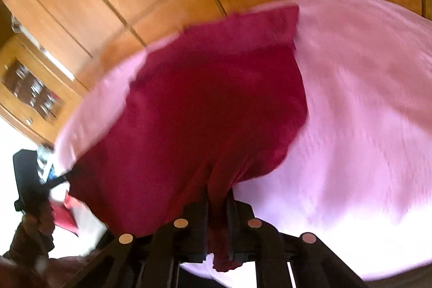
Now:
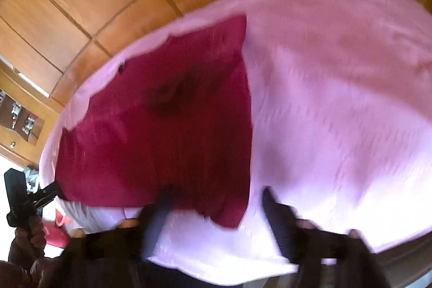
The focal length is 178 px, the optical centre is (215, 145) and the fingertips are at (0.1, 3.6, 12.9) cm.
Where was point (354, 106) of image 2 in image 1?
[404, 138]
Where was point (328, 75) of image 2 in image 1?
[383, 103]
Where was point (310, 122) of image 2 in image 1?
[368, 148]
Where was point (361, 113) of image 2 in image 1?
[408, 144]
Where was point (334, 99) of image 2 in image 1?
[389, 129]
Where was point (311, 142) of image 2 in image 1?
[368, 167]
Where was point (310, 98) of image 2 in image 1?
[369, 124]
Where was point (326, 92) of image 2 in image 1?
[382, 120]
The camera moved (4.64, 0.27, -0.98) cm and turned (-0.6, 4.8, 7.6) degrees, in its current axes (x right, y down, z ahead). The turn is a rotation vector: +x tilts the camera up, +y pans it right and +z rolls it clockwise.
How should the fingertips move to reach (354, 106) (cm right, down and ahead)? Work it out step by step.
In image 1: (404, 138)
Lens distortion: too large to triangulate
Depth by eye ≈ 12.0 cm
Right of the camera ≈ 12.5 cm
Down from the camera ≈ -3.5 cm
Offset = (right, down, depth) − fingertips = (12.5, -3.5, 12.0) − (0.1, 3.6, 12.9) = (12.4, -7.1, -0.9) cm
If I closed now, would that point be between the fingertips? no
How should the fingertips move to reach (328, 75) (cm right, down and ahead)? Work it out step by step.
In image 1: (383, 103)
Lens distortion: too large to triangulate
Depth by eye ≈ 14.5 cm
Right of the camera ≈ 11.6 cm
Down from the camera ≈ -7.1 cm
Offset = (right, down, depth) − fingertips = (11.6, -7.1, 14.5) − (0.1, 3.6, 12.9) = (11.5, -10.7, 1.6) cm
If I closed now, would that point be between the fingertips? no
